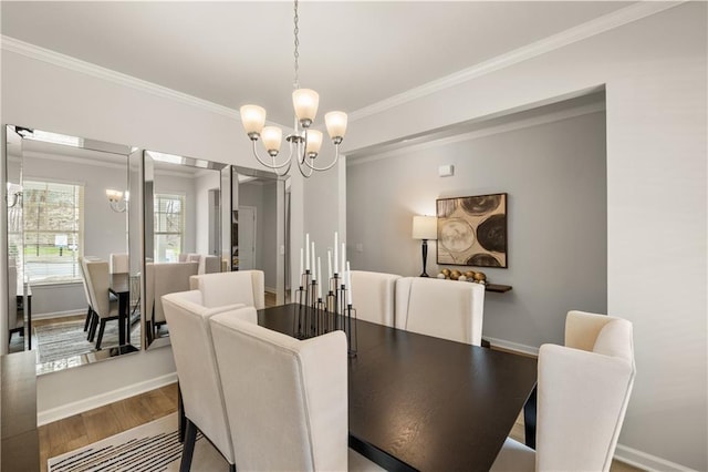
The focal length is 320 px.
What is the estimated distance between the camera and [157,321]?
2771 millimetres

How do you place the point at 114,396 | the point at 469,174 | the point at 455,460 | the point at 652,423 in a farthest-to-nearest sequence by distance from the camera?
the point at 469,174 → the point at 114,396 → the point at 652,423 → the point at 455,460

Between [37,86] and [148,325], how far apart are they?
6.28ft

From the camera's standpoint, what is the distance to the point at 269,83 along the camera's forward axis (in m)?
2.71

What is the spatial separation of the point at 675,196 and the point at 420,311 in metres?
1.51

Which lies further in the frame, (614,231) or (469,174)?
(469,174)

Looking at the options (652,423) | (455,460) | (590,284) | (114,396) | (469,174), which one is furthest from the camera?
(469,174)

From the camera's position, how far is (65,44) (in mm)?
2158

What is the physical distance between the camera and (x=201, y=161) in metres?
3.04

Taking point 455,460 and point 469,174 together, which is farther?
point 469,174

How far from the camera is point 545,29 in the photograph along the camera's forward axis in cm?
203

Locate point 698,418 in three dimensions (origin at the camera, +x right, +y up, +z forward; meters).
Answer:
(1.80, -0.95, 1.67)

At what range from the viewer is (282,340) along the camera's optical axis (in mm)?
854

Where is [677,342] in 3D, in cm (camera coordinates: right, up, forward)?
(174, -58, 172)

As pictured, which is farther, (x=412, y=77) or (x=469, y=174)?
(x=469, y=174)

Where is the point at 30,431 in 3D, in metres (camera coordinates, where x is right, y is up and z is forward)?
(-0.85, -0.51, 0.84)

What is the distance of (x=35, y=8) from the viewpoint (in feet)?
5.95

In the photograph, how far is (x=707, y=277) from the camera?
5.39 feet

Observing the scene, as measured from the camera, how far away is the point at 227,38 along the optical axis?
6.82 ft

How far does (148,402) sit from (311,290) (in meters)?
1.73

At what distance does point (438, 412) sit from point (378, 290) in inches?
47.2

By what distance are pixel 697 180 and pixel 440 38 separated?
1.64 meters

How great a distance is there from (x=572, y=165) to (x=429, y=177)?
158 cm
